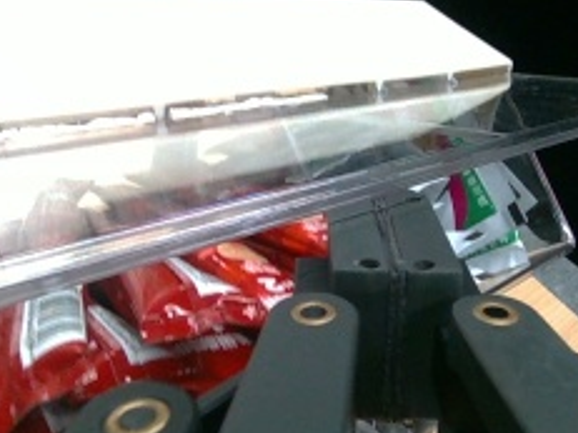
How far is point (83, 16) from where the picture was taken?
6.96 inches

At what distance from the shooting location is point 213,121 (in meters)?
0.17

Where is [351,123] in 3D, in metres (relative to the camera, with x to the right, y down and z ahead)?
(0.023, -0.033, 0.197)

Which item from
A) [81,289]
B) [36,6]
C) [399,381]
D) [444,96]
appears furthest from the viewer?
[444,96]

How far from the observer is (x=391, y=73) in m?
0.21

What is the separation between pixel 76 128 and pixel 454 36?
0.604ft

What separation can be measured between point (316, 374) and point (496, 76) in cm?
22.6

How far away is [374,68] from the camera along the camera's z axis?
0.21m

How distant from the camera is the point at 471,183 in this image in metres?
0.23

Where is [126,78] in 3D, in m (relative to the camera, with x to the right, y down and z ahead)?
(-0.045, -0.039, 0.159)

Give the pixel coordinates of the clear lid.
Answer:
(283, 206)

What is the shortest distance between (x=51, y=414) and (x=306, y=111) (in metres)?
0.13

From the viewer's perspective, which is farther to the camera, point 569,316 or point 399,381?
point 569,316

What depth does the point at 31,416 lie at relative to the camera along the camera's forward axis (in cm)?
10.4

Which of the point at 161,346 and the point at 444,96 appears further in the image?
the point at 444,96

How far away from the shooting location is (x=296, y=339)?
0.07 metres

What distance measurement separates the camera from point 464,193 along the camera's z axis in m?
0.23

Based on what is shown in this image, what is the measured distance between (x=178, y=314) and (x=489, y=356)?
66mm
